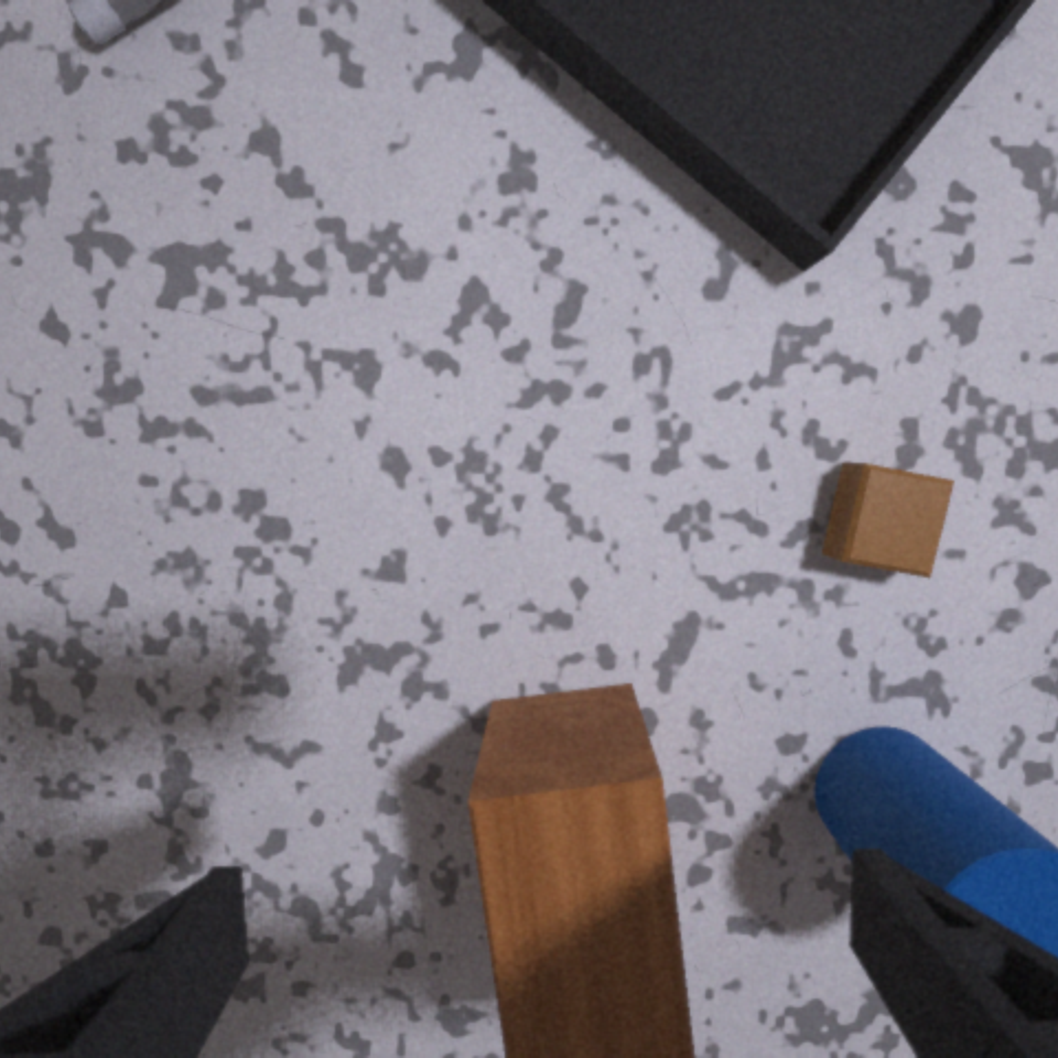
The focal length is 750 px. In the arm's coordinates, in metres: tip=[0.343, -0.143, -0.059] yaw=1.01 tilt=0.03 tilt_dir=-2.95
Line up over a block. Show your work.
Block: pixel (578, 880)
Where the gripper would land: (551, 802)
Gap right in the image ≈ 0.006 m
Gap up in the image ≈ -0.017 m
Image right, in the arm's axes = (cos(yaw), sin(yaw)) = (cos(1.01), sin(1.01)) = (0.532, 0.847)
Image up, in the arm's axes = (-sin(yaw), cos(yaw)) = (-0.847, 0.532)
Move = gap right × image right + gap up × image up = 0.006 × (0.532, 0.847) + (-0.017) × (-0.847, 0.532) = (0.018, -0.004) m
New position = tip + move = (0.343, -0.143) + (0.018, -0.004) = (0.361, -0.147) m
Distance to move = √(0.018² + (-0.004)²) = 0.018 m
Already lined up (within 0.02 m)? 0.018 < 0.02, so yes
